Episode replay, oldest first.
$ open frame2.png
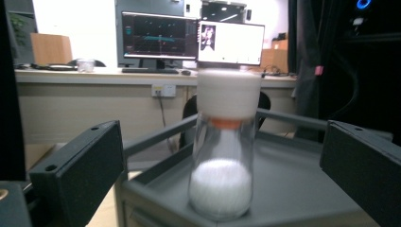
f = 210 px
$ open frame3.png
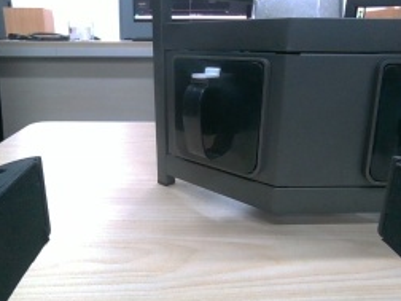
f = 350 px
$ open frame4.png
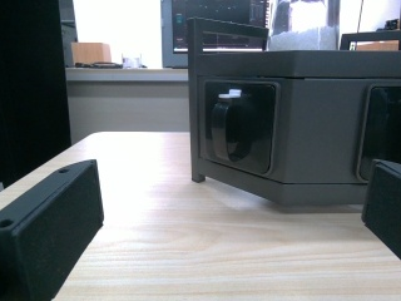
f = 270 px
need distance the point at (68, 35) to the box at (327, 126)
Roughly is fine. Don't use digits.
four hundred ninety-four centimetres
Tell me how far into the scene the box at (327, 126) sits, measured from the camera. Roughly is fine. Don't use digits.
twenty-five centimetres
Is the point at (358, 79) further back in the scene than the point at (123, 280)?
yes
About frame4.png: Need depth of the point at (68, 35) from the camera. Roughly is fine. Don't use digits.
four hundred thirty centimetres
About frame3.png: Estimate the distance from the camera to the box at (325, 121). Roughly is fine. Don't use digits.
twenty-six centimetres
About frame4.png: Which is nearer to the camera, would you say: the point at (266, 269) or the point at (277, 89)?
the point at (266, 269)
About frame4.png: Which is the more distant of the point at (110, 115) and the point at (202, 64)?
the point at (110, 115)
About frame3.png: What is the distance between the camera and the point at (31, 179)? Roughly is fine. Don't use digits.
nine centimetres
